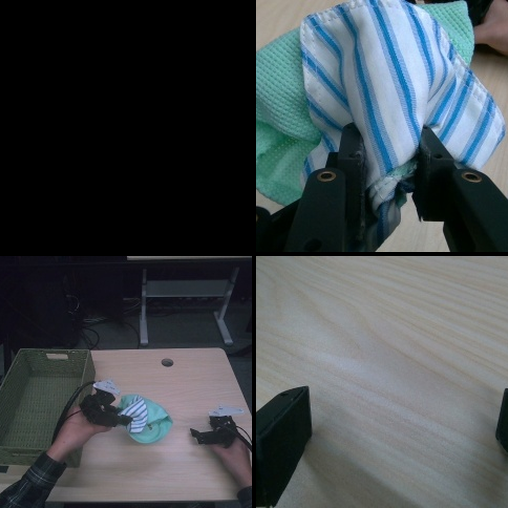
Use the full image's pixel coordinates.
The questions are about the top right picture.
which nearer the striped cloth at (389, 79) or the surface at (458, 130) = The striped cloth at (389, 79).
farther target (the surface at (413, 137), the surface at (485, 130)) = The surface at (485, 130).
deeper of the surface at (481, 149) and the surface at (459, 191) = The surface at (481, 149).
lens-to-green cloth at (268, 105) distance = 4.1 inches.
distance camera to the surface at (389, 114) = 3.4 inches.
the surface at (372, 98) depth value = 3.5 inches.
